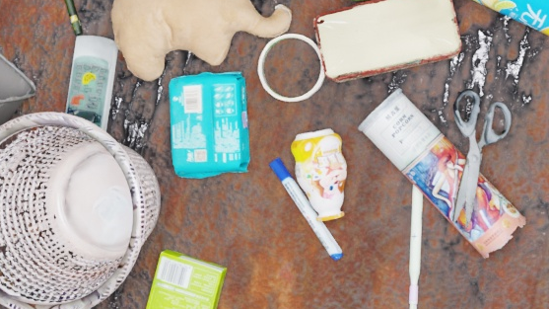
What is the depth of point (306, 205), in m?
1.123
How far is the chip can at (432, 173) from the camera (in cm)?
107.8
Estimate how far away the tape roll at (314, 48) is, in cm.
114.4
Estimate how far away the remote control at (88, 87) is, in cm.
118.6
